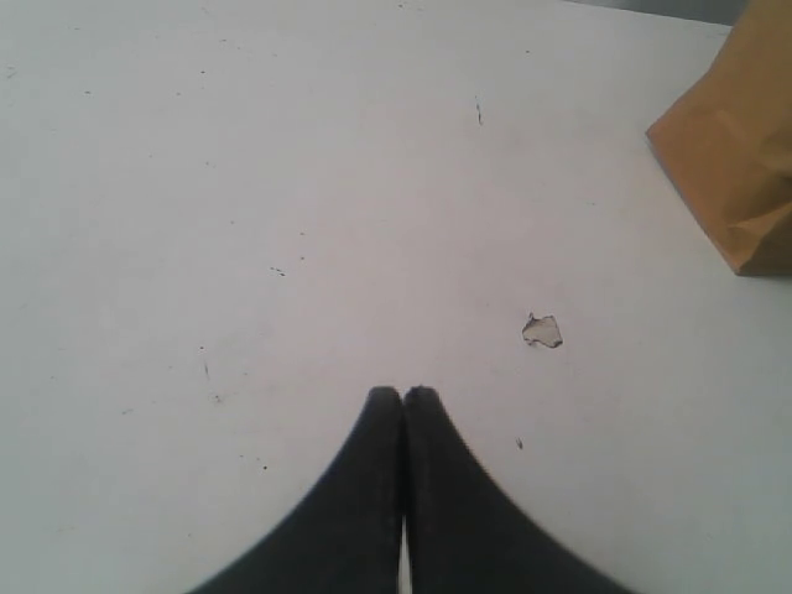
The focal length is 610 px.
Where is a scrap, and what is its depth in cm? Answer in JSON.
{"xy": [541, 329], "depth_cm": 31.6}
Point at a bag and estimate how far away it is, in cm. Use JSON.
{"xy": [736, 162], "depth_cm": 35.3}
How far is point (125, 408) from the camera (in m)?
0.254
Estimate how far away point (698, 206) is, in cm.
39.8
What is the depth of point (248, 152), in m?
0.392
